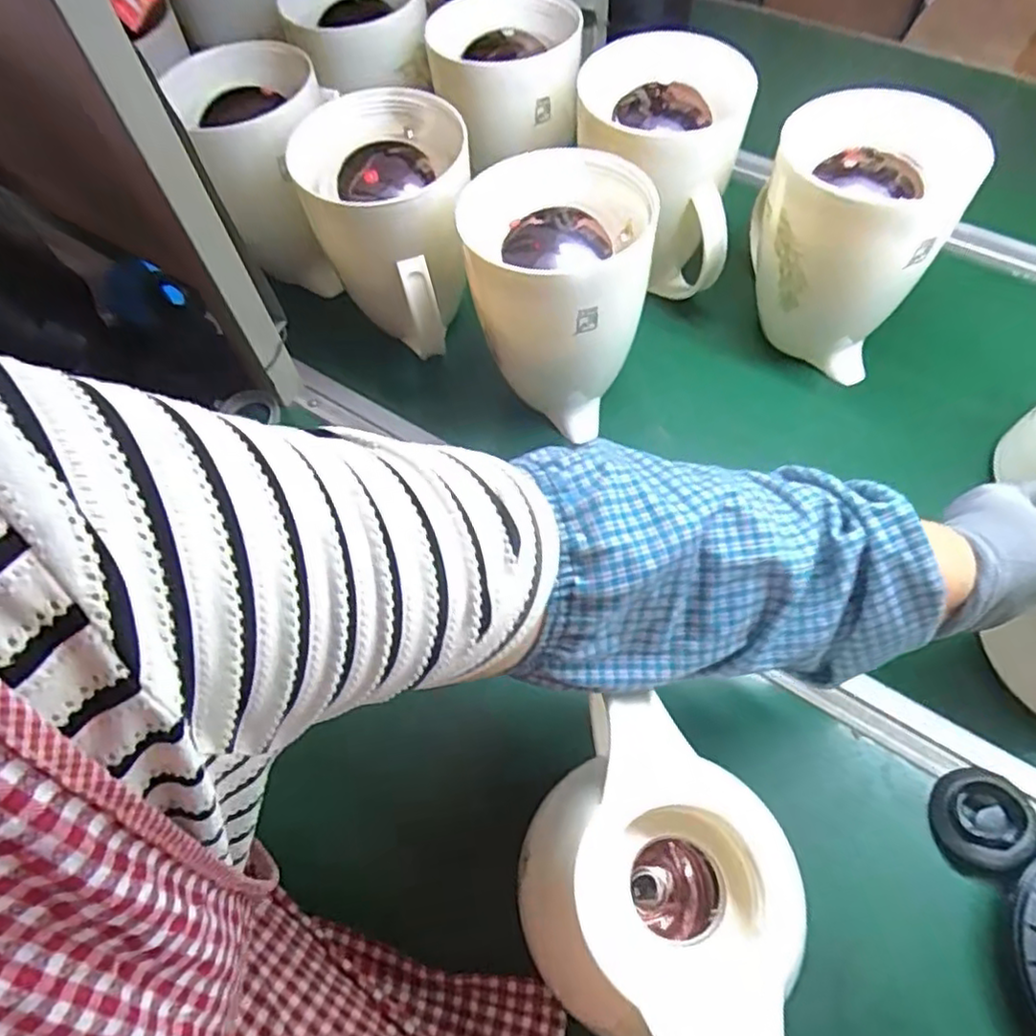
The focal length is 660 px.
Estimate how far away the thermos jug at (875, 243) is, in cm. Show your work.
Endpoints: (930, 96), (778, 351)
True span ~ 25.8 cm
Span in pixels = sqrt((930 - 778)**2 + (351 - 96)**2) = 297 px
Depth = focal length * true span / span in pixels = 660 * 25.8 / 297 = 57.3 cm
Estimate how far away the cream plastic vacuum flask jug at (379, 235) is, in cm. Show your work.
Endpoints: (422, 89), (423, 360)
True span ~ 24.8 cm
Span in pixels = sqrt((423 - 422)**2 + (360 - 89)**2) = 271 px
Depth = focal length * true span / span in pixels = 660 * 24.8 / 271 = 60.4 cm
